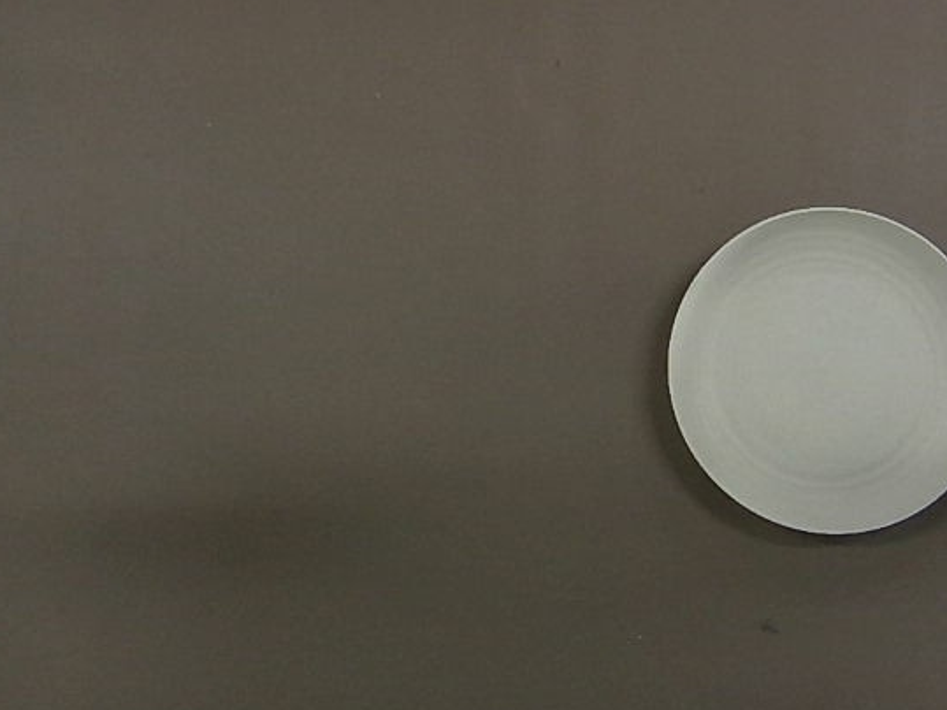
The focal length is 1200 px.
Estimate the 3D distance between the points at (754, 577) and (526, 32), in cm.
42.4
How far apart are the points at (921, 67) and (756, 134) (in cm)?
13.1
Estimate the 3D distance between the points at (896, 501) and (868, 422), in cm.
5.7
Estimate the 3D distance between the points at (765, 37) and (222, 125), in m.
0.402
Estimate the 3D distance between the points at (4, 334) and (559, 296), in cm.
39.3
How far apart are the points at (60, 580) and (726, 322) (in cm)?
49.8
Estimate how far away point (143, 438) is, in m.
0.849
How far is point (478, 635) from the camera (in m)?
0.837
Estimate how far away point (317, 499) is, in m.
0.845
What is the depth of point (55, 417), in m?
0.847
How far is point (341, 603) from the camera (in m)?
0.838
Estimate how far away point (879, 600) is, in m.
0.839
